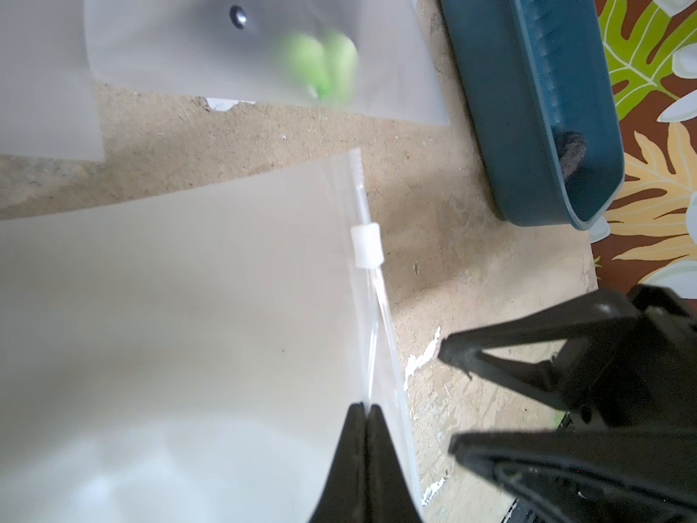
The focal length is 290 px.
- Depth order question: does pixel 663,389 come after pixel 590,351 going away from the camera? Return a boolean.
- false
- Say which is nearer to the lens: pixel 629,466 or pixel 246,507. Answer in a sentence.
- Between pixel 246,507 and pixel 629,466, the nearer to the camera turns out to be pixel 629,466.
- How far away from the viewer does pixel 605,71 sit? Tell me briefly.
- The camera depth at pixel 605,71 is 13.8 inches.
